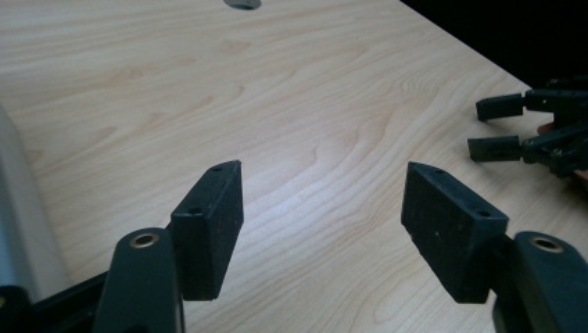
point <341, 233> range from camera (cm):
21.7
point <291, 246> distance from lens (cm):
20.5
depth to point <541, 194> (cm):
28.0
point <265, 158> distance from lens (cm):
24.5
nearest to cam (point <265, 221>|point <74, 71>):
point <265, 221>
camera-to-point <89, 114> distance (cm):
24.1
distance point <89, 114> to point <341, 233> (cm):
22.0
range point <74, 71> to point <265, 221> (cm):
22.1
